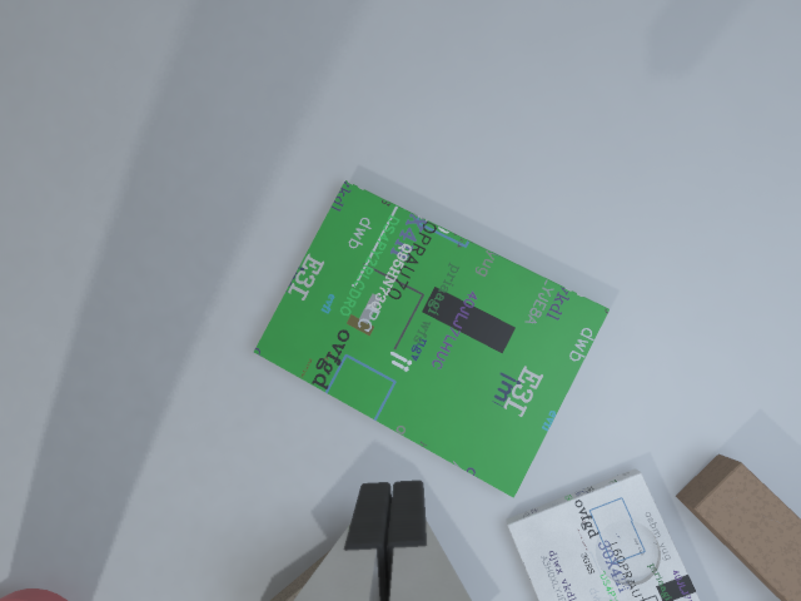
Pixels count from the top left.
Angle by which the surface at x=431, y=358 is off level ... 0 degrees
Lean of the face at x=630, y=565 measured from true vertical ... 90 degrees
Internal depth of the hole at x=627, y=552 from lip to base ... 0.4 cm
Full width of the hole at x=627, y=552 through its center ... 3.6 cm
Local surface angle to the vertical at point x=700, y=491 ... 1 degree
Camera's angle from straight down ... 9 degrees
